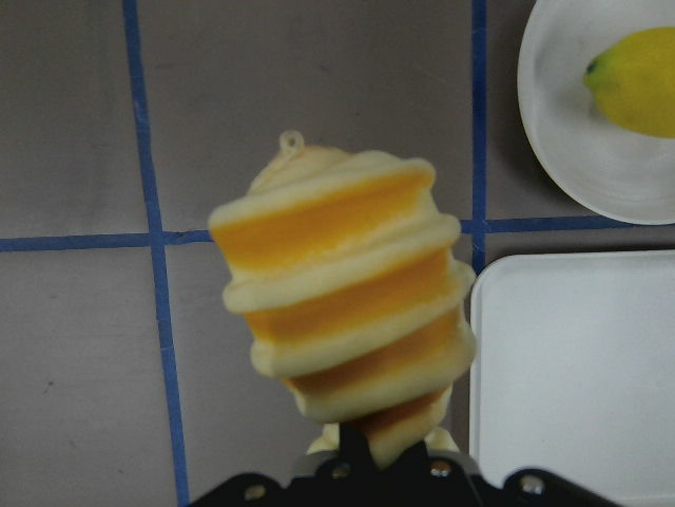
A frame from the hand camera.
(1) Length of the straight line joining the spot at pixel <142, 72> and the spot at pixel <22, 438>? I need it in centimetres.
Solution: ~30.0 cm
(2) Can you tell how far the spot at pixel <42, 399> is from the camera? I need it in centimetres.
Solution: ~38.2 cm
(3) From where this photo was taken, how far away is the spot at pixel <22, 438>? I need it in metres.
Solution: ~0.388 m
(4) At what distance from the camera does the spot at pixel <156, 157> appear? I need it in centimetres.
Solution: ~34.9 cm
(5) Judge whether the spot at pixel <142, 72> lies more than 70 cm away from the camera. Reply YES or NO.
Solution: NO
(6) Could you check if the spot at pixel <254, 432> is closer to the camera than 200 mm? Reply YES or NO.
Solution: NO
